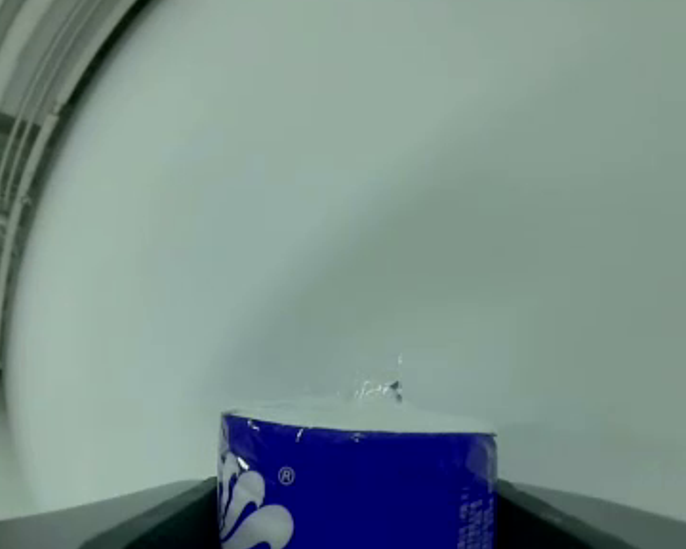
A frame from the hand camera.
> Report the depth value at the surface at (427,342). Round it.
16 cm
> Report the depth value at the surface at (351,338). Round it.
19 cm
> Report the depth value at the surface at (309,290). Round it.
21 cm
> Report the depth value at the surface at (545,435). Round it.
12 cm
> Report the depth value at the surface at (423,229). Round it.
18 cm
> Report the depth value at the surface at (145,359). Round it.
29 cm
